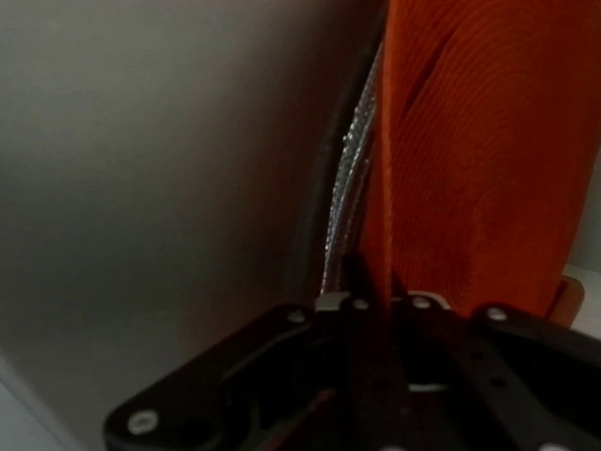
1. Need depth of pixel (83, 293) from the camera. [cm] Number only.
12
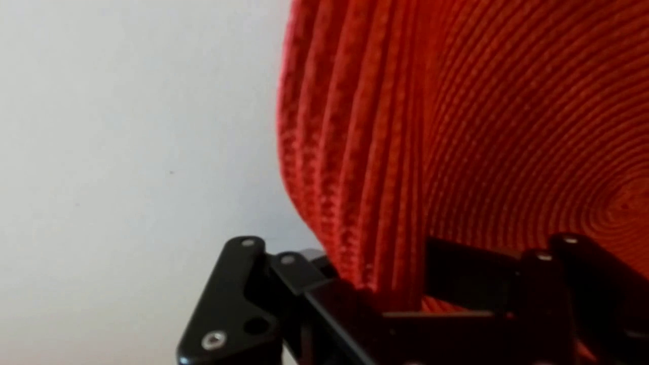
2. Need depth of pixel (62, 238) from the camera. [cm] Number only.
14
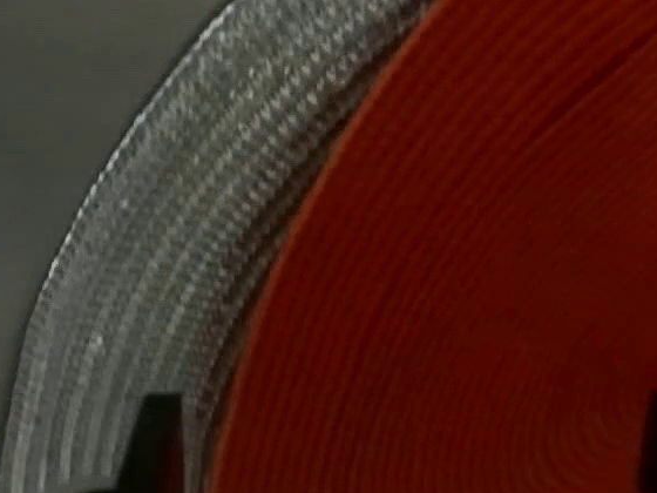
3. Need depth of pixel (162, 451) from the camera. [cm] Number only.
13
